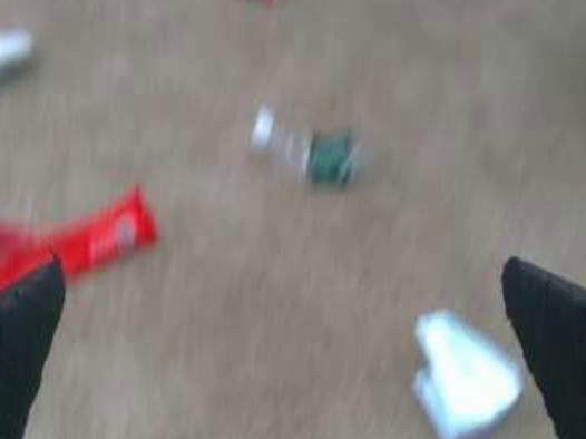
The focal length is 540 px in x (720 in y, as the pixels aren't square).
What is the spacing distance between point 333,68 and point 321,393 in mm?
522

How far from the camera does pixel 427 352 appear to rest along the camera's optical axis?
525 millimetres

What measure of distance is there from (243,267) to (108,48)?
1.525ft

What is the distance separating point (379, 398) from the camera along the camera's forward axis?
0.538 metres

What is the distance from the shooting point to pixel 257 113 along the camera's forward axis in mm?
831

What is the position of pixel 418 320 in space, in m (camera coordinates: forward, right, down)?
(0.610, 0.137, 0.085)

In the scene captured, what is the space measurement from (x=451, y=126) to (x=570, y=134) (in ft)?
0.622

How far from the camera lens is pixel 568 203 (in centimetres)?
77.6

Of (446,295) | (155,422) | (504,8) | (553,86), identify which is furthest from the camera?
(504,8)

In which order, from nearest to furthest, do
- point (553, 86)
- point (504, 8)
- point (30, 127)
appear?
1. point (30, 127)
2. point (553, 86)
3. point (504, 8)

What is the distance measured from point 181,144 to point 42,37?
0.348 m

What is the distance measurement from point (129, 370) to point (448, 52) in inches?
29.36

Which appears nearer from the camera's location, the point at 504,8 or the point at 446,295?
the point at 446,295

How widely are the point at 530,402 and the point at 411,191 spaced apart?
27.2cm

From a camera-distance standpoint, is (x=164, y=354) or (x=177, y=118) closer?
(x=164, y=354)

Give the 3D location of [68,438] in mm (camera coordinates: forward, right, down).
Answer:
(467, -208, 151)

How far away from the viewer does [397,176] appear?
76.9cm

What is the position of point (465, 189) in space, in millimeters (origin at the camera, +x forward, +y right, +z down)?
(768, 233, -29)

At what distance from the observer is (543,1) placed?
1.214 m

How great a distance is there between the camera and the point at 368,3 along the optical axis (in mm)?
1115

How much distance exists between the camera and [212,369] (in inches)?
21.05

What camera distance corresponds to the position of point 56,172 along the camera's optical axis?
27.35 inches

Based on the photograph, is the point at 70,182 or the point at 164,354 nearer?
the point at 164,354
